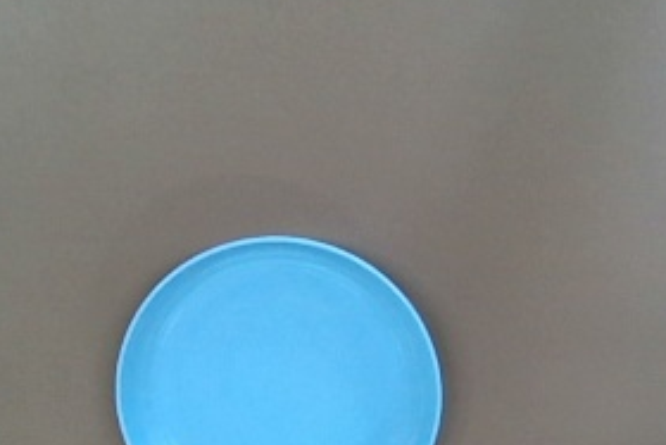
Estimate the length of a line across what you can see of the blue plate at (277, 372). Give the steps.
Physical size ≈ 20.0 cm
Edges: (117, 392), (441, 392)
Size in pixels = 441 - 117 = 324 px
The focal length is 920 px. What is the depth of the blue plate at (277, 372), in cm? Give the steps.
Distance = focal length × physical size / size in pixels = 920 × 20.0 / 324 = 56.8 cm
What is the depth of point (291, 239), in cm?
54.8
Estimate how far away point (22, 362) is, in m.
0.586
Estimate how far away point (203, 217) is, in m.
0.558
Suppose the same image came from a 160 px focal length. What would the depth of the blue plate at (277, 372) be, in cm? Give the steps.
Distance = focal length × physical size / size in pixels = 160 × 20.0 / 324 = 9.9 cm
